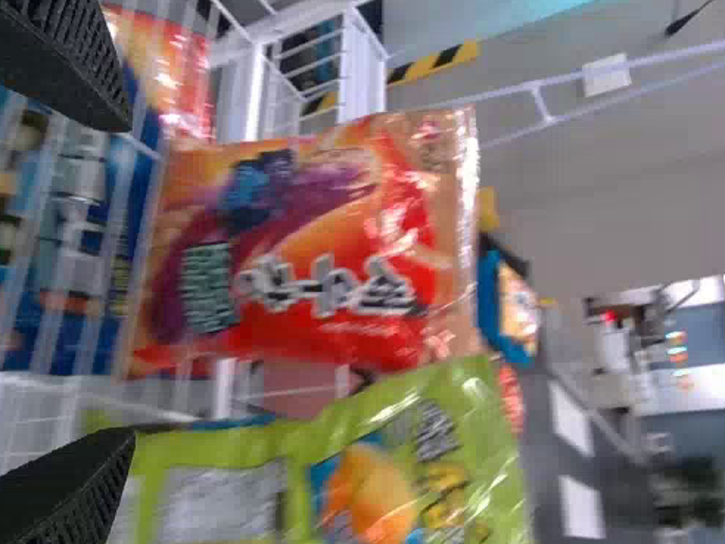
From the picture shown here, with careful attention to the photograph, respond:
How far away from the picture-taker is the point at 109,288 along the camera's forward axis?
14.67 inches

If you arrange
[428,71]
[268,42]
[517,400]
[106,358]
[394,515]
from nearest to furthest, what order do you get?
1. [394,515]
2. [106,358]
3. [268,42]
4. [517,400]
5. [428,71]

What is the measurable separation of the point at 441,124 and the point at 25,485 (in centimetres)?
26.6

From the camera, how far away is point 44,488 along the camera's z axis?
121 millimetres

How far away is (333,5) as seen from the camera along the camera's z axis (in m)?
0.48

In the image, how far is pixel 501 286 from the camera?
4.788ft

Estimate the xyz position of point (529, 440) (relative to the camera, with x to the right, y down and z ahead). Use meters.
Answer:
(1.415, 1.426, 4.893)

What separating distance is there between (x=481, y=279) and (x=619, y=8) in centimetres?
97.3

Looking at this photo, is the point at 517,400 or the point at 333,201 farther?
the point at 517,400

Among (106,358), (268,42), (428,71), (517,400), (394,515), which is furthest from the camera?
(428,71)

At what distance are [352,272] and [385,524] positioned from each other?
0.12 metres

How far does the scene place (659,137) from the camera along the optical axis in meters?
1.52

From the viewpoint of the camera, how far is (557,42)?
1827 mm

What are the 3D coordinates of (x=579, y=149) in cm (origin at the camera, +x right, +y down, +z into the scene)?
(61.0, -34.5, 162.8)

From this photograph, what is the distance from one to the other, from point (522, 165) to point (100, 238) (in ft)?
4.94

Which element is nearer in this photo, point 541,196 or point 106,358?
point 106,358

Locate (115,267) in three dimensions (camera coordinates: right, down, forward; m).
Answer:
(-0.160, -0.003, 0.377)

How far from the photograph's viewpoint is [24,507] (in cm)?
11.3

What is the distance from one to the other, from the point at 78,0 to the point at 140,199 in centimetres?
27.7

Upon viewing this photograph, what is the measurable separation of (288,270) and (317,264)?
1.6 centimetres

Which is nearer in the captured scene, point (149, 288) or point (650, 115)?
point (149, 288)

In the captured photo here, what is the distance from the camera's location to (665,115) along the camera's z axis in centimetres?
152.6

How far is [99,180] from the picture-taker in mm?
386
